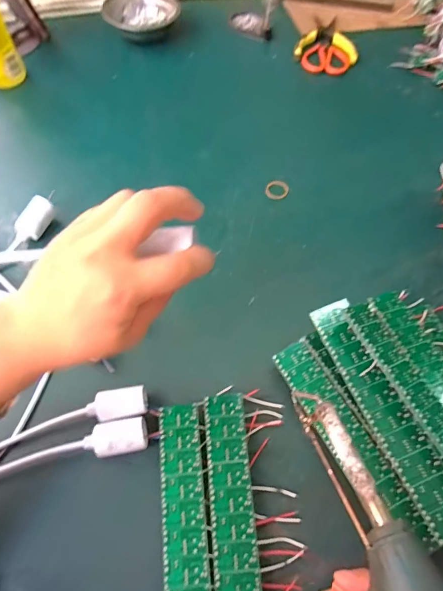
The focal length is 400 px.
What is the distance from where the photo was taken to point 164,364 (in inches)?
18.20

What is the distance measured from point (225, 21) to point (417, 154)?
1.465 ft

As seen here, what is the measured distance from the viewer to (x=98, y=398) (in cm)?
36.4

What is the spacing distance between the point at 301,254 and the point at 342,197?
117 mm

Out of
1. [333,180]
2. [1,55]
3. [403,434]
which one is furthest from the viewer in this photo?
[1,55]

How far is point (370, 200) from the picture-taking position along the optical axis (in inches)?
21.19

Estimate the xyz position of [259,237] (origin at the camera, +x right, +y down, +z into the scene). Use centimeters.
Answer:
(4.8, -7.1, 49.9)

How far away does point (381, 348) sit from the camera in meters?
0.328

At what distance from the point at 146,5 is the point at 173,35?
71mm

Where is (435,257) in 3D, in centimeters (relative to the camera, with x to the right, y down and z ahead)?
(26.5, -4.6, 48.8)

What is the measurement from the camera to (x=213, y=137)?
602 millimetres

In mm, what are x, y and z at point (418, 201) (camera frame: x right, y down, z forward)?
(266, -126, 537)

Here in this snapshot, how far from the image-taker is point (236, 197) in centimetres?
53.8

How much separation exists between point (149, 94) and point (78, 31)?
0.712 ft

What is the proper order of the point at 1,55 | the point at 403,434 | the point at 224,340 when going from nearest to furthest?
the point at 403,434, the point at 224,340, the point at 1,55

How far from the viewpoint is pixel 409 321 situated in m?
0.391

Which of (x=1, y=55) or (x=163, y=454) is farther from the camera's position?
(x=1, y=55)

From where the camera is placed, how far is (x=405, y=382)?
1.034ft

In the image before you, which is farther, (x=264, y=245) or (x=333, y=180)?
(x=333, y=180)

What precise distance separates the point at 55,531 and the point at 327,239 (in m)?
0.418

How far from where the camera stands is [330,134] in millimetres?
607

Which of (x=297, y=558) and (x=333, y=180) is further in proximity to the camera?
(x=333, y=180)

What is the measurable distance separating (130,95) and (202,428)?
0.531 metres
